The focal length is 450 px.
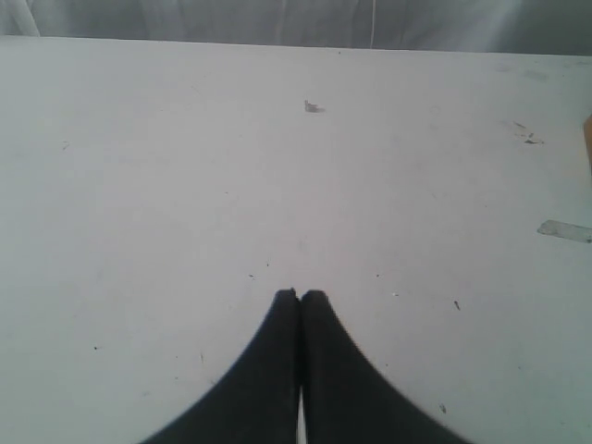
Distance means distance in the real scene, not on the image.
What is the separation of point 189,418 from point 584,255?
0.370 meters

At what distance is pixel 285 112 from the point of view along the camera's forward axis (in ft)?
1.708

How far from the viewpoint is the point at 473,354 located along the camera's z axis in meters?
0.278

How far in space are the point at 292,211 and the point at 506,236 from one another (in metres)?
0.172

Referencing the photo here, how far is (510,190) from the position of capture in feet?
1.363

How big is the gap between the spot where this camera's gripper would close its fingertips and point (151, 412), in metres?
0.167

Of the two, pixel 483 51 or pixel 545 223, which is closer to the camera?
pixel 545 223

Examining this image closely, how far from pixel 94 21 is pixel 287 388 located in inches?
30.15

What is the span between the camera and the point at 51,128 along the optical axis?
0.479 metres

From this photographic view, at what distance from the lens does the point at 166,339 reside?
0.916 ft

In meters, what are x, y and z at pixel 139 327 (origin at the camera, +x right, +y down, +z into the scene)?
(-0.097, 0.079, 0.285)

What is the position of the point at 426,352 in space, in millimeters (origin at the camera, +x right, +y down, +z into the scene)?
(80, 92, 278)

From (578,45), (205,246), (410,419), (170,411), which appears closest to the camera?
(410,419)

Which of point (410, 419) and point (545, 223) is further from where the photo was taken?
point (545, 223)

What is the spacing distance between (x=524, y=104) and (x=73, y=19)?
65.5 centimetres

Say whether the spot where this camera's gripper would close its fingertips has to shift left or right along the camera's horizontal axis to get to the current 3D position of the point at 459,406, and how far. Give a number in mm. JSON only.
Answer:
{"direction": "right", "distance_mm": 89}

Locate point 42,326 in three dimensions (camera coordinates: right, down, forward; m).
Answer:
(-0.156, 0.077, 0.285)

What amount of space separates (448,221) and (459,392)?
0.153 meters

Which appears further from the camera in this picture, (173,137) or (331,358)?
(173,137)

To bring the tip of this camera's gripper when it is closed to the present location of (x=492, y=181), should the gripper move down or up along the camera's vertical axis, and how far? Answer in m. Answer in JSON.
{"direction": "up", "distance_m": 0.050}

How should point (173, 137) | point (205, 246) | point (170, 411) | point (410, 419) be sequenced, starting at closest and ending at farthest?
point (410, 419), point (170, 411), point (205, 246), point (173, 137)

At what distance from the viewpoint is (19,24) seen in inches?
27.68

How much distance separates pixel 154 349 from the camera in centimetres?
27.4

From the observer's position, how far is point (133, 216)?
369mm

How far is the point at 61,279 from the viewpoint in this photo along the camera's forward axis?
31.5 centimetres

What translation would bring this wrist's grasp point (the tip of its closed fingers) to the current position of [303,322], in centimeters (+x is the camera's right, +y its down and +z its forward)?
(0.0, -0.6, -2.3)

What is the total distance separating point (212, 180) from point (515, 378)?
0.277 metres
